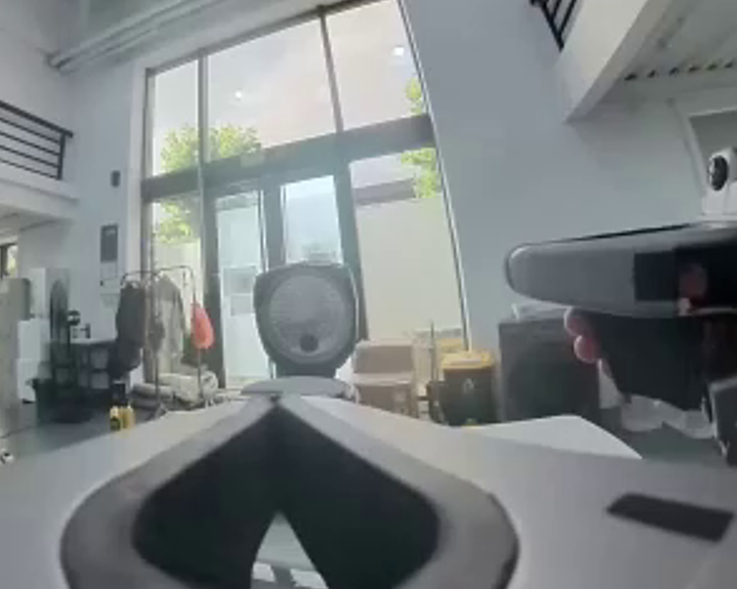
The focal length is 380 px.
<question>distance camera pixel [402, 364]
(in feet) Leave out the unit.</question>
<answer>10.4</answer>
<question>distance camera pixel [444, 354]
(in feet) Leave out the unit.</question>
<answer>11.7</answer>
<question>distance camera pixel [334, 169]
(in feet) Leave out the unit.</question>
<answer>12.1</answer>
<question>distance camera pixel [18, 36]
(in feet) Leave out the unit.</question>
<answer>9.0</answer>
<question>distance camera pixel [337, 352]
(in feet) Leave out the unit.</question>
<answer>3.0</answer>
